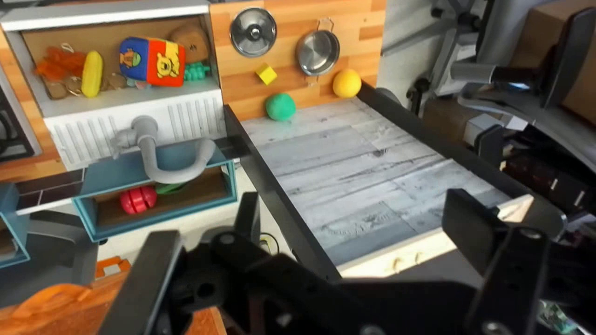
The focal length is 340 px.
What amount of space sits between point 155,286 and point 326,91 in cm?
72.4

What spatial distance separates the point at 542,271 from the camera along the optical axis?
0.298 feet

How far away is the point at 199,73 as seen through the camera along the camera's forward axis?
27.65 inches

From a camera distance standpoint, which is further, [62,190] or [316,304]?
[62,190]

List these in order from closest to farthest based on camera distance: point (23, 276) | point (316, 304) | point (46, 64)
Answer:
point (316, 304)
point (23, 276)
point (46, 64)

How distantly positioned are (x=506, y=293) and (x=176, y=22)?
70.1 centimetres

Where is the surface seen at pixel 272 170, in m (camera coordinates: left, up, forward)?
(0.044, -0.004, 0.593)

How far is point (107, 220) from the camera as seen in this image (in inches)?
22.94

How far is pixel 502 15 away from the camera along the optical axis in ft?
3.273

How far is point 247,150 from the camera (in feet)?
1.957

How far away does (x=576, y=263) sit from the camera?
0.360 ft

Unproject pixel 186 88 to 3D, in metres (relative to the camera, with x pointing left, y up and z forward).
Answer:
(0.221, 0.159, 0.685)

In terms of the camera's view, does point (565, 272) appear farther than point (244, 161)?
No

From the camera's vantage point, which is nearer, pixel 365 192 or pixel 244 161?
pixel 365 192

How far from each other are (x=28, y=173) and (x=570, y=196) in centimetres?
161.3

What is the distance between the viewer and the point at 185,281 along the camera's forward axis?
100mm

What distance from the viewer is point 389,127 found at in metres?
0.707

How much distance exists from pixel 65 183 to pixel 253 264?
649 millimetres

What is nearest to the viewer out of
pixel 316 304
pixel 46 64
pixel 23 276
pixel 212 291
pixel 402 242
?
pixel 316 304

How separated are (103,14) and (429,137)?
0.605 meters

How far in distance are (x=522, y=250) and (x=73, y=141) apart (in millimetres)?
710

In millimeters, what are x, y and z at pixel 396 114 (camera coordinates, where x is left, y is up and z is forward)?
(-206, 112, 709)

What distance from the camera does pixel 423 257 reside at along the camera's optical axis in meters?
0.454
